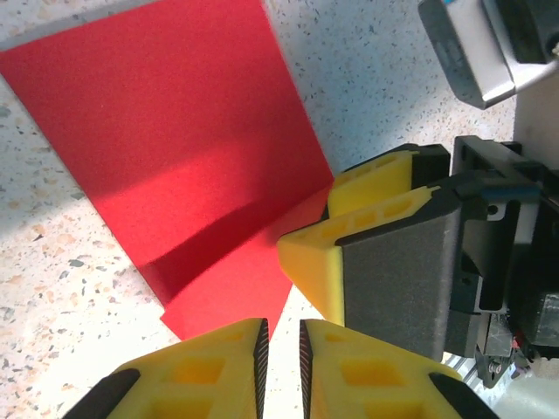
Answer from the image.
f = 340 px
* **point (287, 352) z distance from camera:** 20.2 cm.
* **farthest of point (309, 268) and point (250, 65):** Point (250, 65).
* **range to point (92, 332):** 13.9 cm.
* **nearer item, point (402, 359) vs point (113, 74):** Point (402, 359).
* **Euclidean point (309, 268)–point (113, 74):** 10.3 cm.
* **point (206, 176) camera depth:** 15.4 cm.
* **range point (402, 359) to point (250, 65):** 13.6 cm.
